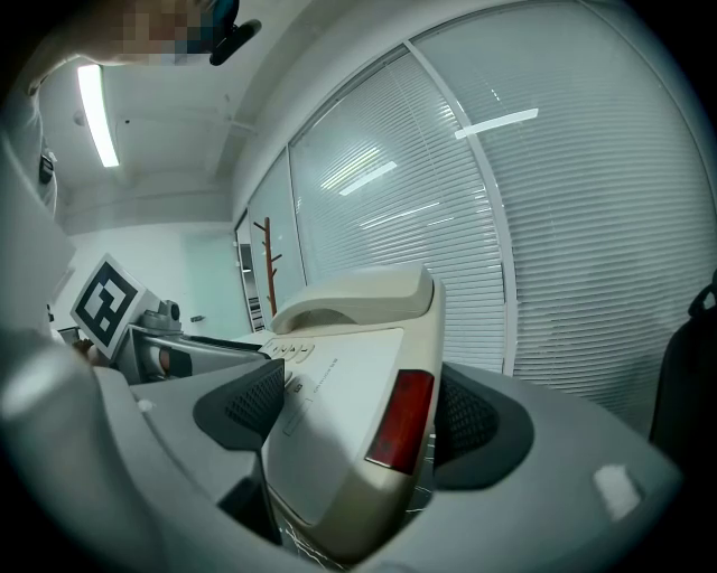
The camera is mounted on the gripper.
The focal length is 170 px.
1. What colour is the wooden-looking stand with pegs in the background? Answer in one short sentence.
The stand with pegs is brown.
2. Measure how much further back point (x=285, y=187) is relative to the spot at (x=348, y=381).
Around 48.8 inches deeper.
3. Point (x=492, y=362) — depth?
21.9 inches.
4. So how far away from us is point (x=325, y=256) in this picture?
Close to 43.9 inches.
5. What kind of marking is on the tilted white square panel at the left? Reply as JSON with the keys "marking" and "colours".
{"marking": "blocky square fiducial marker", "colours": ["black", "white"]}
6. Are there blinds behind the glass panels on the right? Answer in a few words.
Yes, there are blinds.
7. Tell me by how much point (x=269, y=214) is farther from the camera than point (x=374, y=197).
Something like 29.0 inches.
